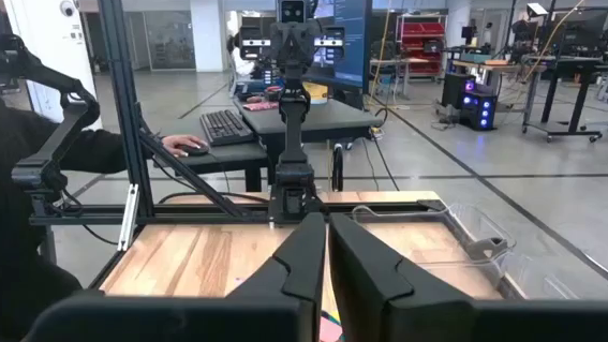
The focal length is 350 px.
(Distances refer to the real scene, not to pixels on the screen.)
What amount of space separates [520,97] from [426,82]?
1496 mm

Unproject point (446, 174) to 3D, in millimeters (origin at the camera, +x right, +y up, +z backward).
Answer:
(1352, -29, -3356)

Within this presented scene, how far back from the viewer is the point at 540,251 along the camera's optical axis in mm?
2244

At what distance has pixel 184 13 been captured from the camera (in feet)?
18.357

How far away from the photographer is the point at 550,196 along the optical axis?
2955mm

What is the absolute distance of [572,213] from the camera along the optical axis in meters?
2.693

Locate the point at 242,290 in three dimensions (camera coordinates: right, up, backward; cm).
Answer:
(-1.1, -2.1, -6.2)

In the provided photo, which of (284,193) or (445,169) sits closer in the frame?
(284,193)

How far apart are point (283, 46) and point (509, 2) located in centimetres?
597.0

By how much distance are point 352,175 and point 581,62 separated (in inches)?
127.00

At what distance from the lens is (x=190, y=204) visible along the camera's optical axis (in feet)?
2.935

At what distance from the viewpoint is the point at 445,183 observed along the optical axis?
123.89 inches

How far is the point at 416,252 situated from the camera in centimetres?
74.2

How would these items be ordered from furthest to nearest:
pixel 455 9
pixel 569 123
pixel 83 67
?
pixel 455 9, pixel 569 123, pixel 83 67

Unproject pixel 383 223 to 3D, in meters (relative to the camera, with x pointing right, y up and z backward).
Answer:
(0.190, -0.126, -0.850)

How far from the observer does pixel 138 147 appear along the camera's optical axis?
755 mm

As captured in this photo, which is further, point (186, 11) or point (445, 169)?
point (186, 11)

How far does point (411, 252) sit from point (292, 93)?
483 mm

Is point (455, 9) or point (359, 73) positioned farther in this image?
point (455, 9)

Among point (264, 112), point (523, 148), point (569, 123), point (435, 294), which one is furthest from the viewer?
point (569, 123)

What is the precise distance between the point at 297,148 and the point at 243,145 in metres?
0.379

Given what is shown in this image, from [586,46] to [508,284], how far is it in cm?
492.4

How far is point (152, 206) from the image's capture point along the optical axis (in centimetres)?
83.8
